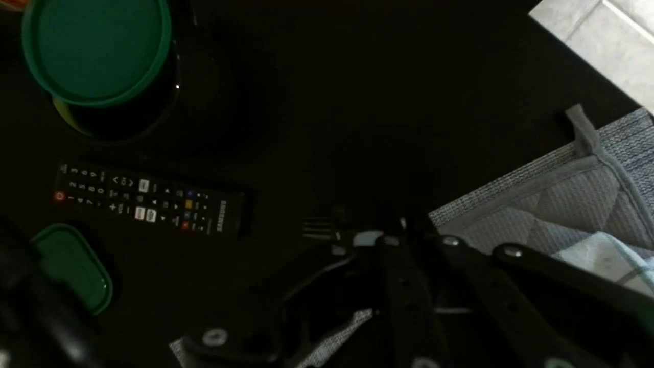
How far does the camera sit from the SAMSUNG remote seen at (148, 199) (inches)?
12.3 in
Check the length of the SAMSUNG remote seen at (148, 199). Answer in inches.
6.5 in
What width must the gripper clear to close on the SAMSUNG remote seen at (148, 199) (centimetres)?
4.0 cm
